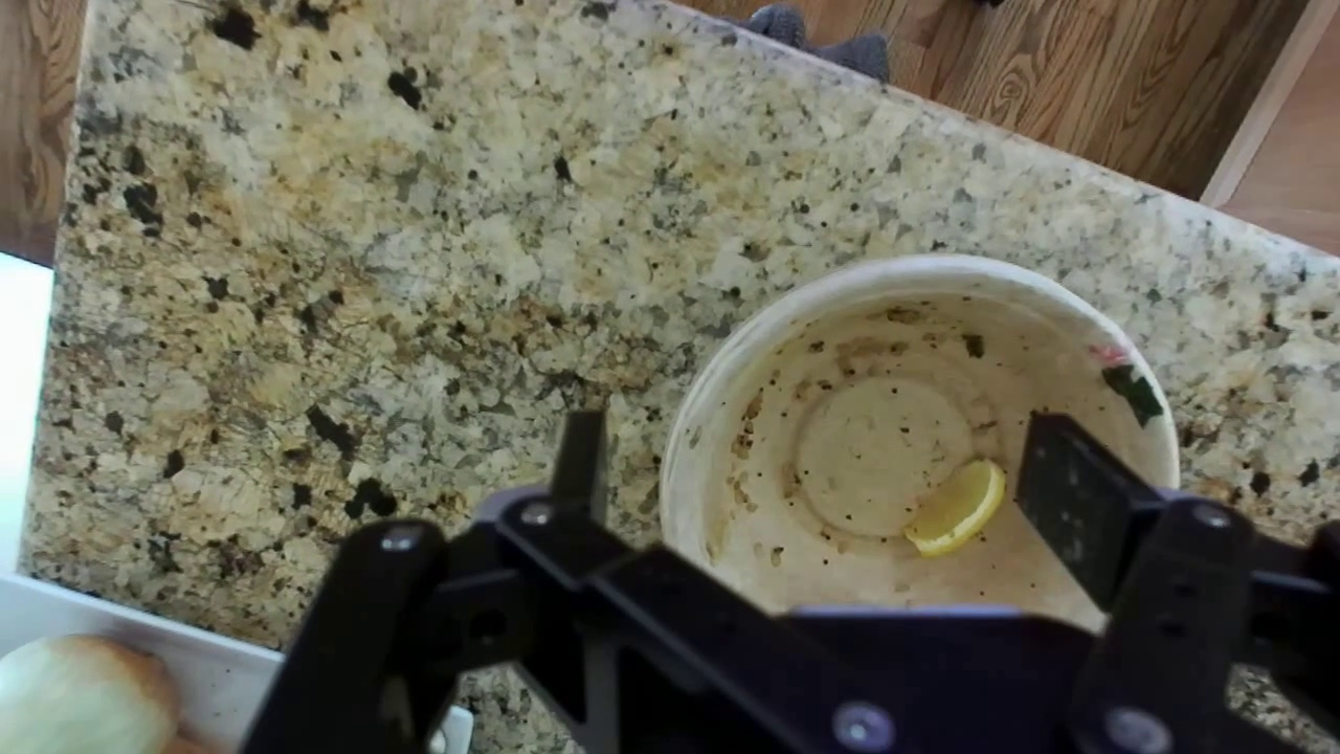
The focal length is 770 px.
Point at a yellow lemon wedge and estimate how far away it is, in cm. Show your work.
Location: (956, 511)
Endpoints: (916, 547), (1001, 468)
Size in pixels = sqrt((1001 - 916)**2 + (547 - 468)**2) = 116 px
Physical size ~ 5.4 cm
Depth = focal length * physical size / size in pixels = 770 * 5.4 / 116 = 35.8 cm
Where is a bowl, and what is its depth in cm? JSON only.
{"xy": [881, 380], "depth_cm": 35.5}
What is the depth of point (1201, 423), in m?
0.360
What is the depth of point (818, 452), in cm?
36.6
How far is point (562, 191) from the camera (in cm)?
35.3
